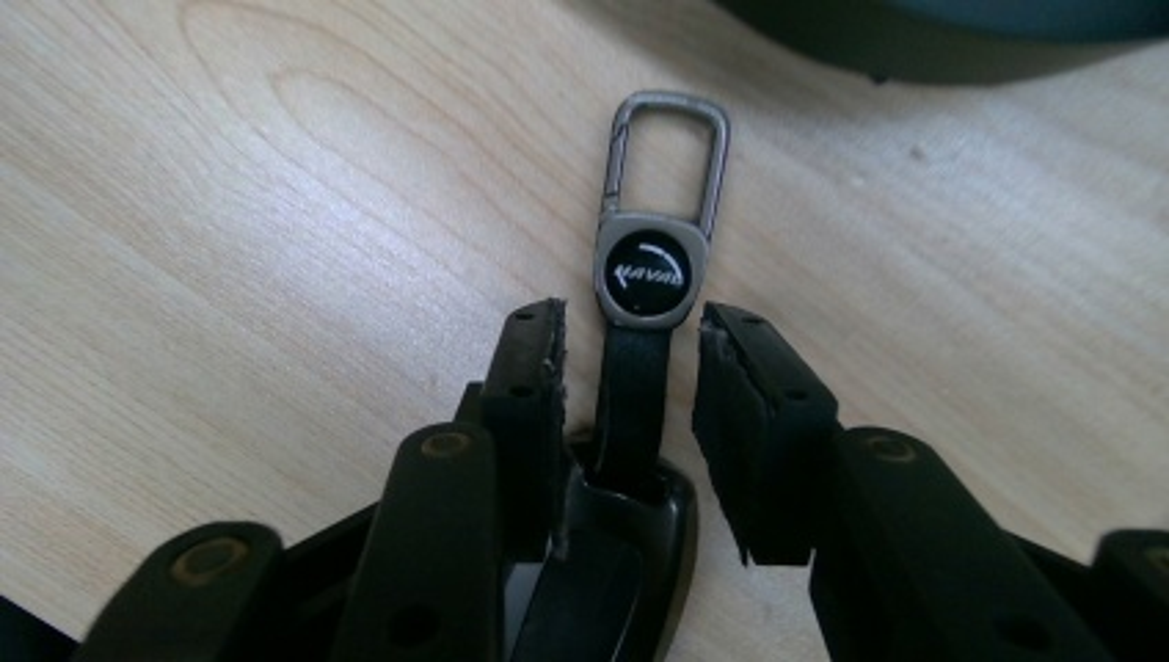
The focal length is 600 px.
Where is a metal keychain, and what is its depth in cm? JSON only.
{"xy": [652, 244], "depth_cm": 9.1}
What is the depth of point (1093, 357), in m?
0.116
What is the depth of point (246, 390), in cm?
12.6
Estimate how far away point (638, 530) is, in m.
0.095
